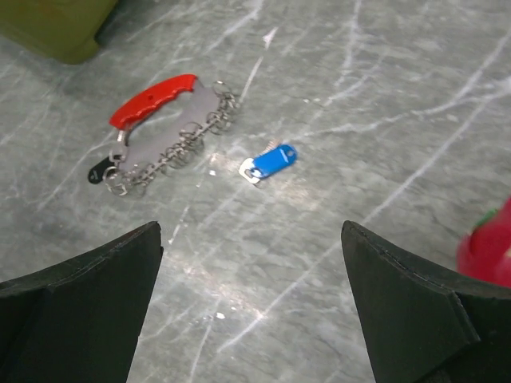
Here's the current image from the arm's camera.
In a Cartesian frame with y pointing up over the image, would subtracting the y of the tiny blue-headed key at [258, 167] from the y of the red curved clip at [148, 101] give a positive or negative number?
[A] positive
[B] negative
[A]
In a horizontally flipped copy of this image, which side of the tiny blue-headed key at [258, 167] would the red curved clip at [148, 101] be on, left or right?
[A] right
[B] left
[A]
For a loop over y counting up from 0 in top-left-origin pixel coordinates, which is reached first, the red curved clip at [148, 101] or the tiny blue-headed key at [258, 167]?
[A] the tiny blue-headed key
[B] the red curved clip
[B]
To widen the gap between the tiny blue-headed key at [258, 167] and the red curved clip at [148, 101], which way in the picture should the tiny blue-headed key at [258, 167] be slid, right or left?
[A] right
[B] left
[A]
